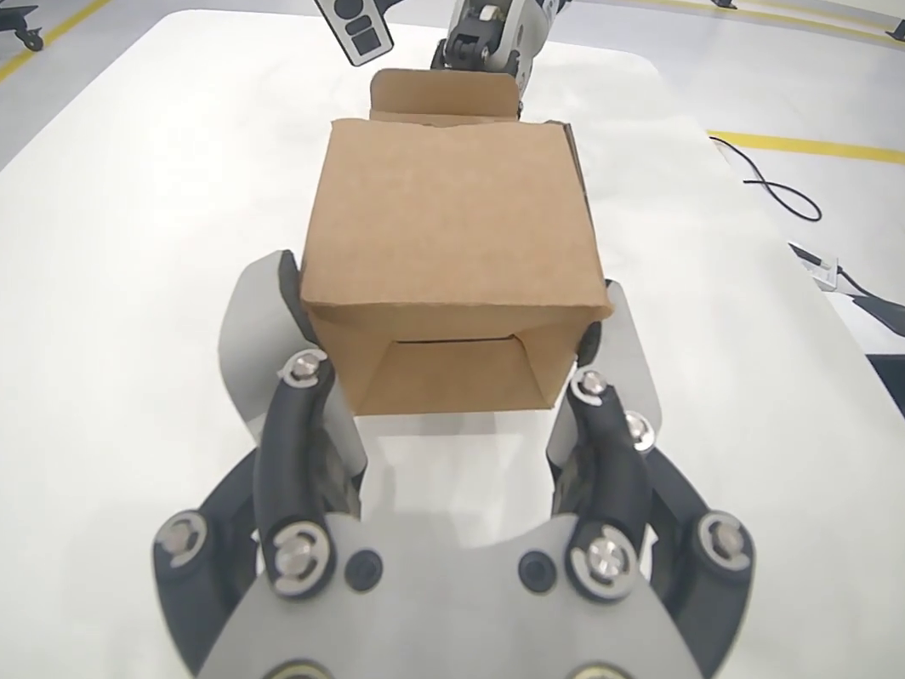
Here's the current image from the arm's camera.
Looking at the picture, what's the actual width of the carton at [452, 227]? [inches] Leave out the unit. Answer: 3.0
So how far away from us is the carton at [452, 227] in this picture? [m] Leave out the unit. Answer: 0.108
